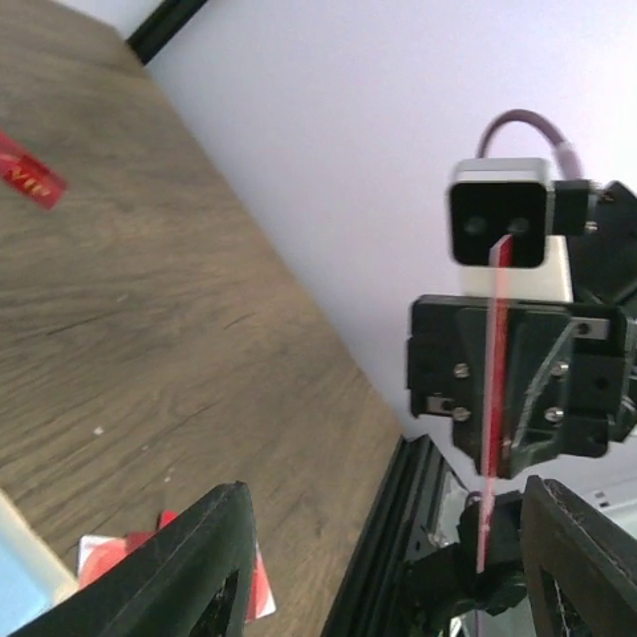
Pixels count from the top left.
* **the white-and-red card seen at (502, 252) L/R:** right
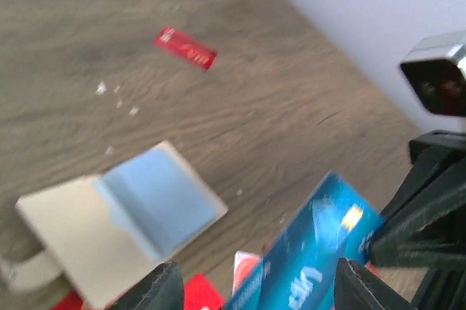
* **the blue credit card seen at (285, 297) L/R:** right
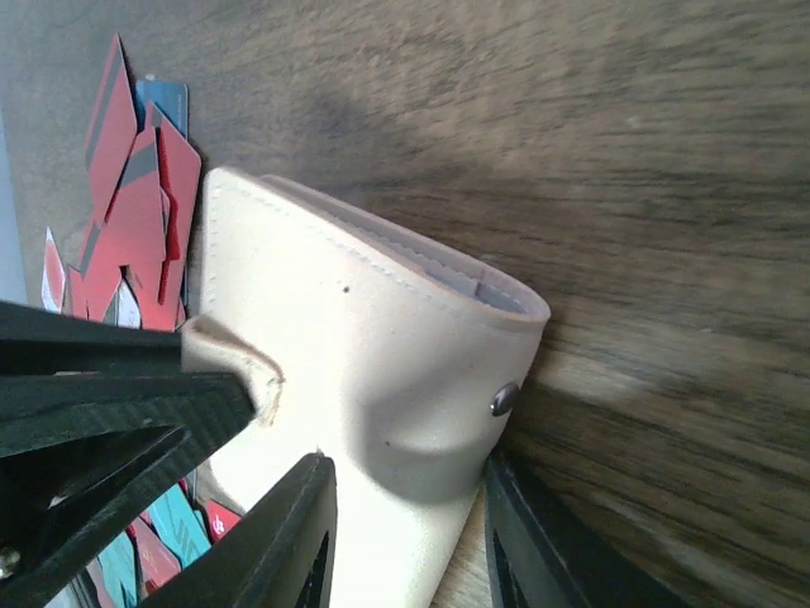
* **the red card seen at (114, 123) L/R:** left
